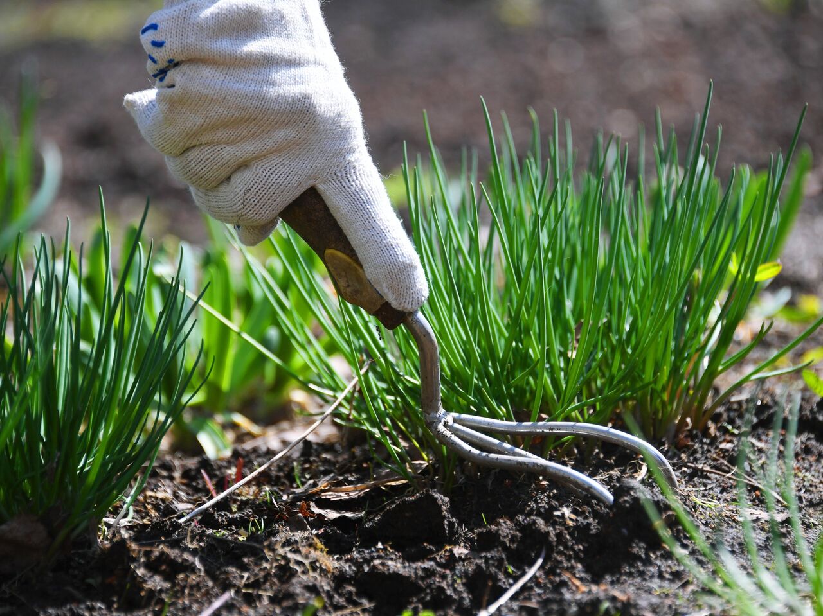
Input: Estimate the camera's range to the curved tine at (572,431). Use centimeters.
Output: 62.7
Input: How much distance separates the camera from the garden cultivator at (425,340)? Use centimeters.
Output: 60.9
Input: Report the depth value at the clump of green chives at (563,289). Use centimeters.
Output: 68.2
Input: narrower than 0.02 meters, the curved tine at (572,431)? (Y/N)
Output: Y
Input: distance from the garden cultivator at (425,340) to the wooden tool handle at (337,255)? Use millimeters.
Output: 64
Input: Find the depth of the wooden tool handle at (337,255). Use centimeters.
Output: 58.6
